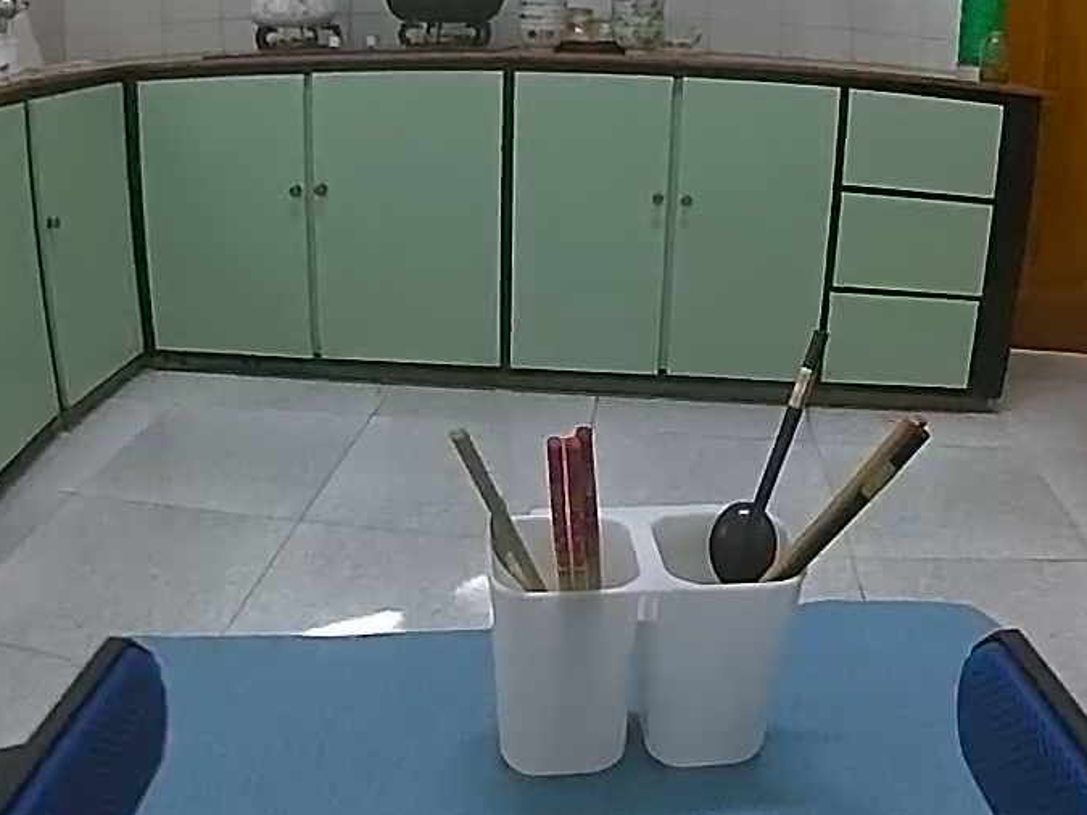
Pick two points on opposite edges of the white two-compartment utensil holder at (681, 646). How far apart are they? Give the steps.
Actual span ≈ 13.9 cm
Edges: (494, 646), (788, 630)
Span in the image = √((788 - 494)² + (646 - 630)²) = 294 px
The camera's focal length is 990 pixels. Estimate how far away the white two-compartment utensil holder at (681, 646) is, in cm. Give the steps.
Distance from the camera = focal length × actual span / span in the image = 990 × 13.9 / 294 = 46.8 cm
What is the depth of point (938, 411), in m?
2.199
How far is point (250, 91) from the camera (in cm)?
210.7
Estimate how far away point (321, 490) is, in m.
1.810
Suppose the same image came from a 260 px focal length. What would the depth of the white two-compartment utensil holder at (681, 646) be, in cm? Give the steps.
Distance from the camera = focal length × actual span / span in the image = 260 × 13.9 / 294 = 12.3 cm
